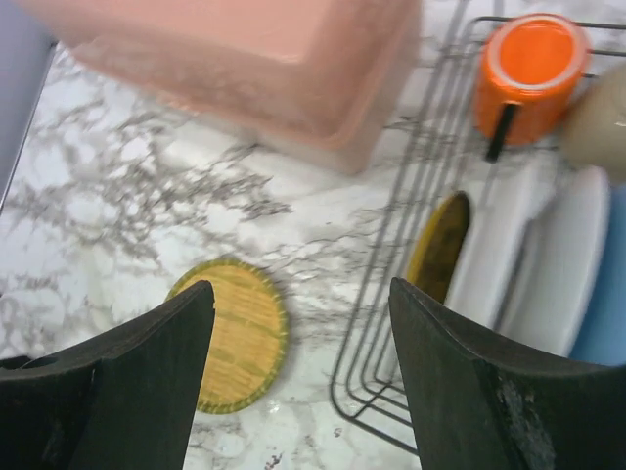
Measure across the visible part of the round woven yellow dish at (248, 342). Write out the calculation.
Actual span ≈ 17.0 cm
Opposite edges: (215, 261), (252, 402)
Span in pixels = √((252 - 215)² + (402 - 261)²) = 146 px
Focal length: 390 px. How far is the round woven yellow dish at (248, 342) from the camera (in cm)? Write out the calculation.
Distance from the camera = focal length · actual span / span in pixels = 390 · 17.0 / 146 = 45.4 cm
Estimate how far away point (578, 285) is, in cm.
18.8
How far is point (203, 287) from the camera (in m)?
0.131
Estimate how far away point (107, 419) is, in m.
0.070
